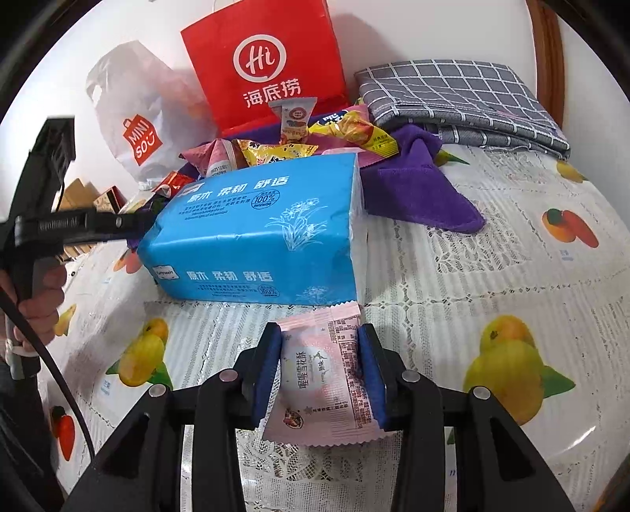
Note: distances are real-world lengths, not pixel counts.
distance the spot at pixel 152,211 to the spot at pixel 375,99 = 11 inches
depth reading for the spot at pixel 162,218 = 6 inches
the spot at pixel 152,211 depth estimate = 7 inches
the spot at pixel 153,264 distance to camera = 6 inches
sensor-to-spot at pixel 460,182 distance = 8 inches
